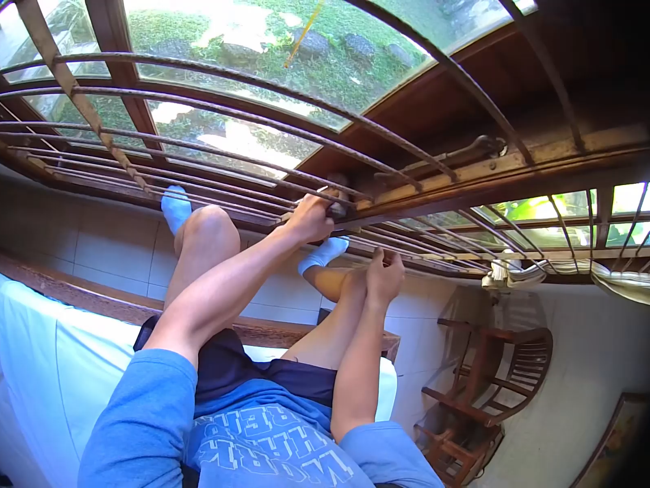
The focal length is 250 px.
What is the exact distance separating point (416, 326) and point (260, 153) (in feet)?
5.47

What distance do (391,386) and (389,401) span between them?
5.5 centimetres

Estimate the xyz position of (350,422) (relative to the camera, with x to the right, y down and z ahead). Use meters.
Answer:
(0.052, 0.304, 0.347)

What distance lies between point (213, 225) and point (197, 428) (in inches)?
12.11

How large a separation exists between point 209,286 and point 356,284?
31.0cm

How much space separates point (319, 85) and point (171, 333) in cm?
234.5

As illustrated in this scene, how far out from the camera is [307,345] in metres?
0.49

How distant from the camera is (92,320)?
35.0cm

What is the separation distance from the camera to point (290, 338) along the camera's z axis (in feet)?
1.91

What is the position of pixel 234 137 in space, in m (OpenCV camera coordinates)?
(-0.681, -0.824, 1.705)

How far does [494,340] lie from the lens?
132.7cm

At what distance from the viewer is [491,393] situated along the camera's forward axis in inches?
52.23

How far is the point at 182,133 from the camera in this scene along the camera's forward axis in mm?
1535

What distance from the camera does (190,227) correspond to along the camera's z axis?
366 mm

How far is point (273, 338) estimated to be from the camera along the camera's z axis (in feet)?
1.87

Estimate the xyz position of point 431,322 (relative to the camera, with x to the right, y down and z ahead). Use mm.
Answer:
(787, 561, 1632)

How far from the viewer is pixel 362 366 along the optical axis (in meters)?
0.40
